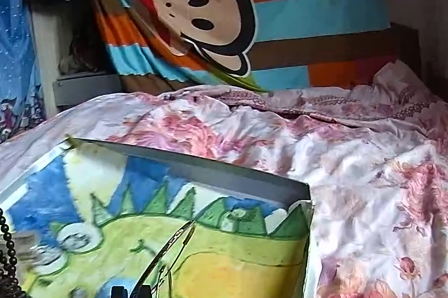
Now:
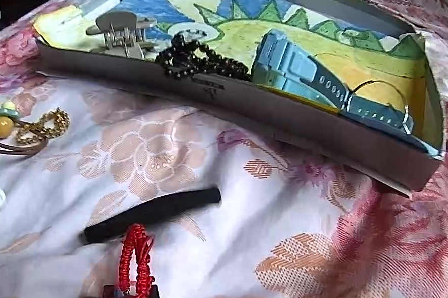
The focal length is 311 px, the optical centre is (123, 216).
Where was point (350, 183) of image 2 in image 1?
out of view
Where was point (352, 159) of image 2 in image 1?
out of view
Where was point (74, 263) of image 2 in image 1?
out of view
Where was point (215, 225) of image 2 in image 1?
out of view
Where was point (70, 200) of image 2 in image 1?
out of view
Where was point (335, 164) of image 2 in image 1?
out of view
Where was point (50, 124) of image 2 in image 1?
out of view
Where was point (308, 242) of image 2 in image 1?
out of view
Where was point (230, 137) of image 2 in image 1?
out of view
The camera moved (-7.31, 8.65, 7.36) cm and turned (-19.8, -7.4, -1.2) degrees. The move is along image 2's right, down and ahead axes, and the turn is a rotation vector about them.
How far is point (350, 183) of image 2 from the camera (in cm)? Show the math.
Match in image 1: out of view, so can't triangulate
Estimated depth ~ 15.5 cm
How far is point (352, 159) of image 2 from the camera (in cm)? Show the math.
Match in image 1: out of view, so can't triangulate
Estimated depth ~ 15.3 cm
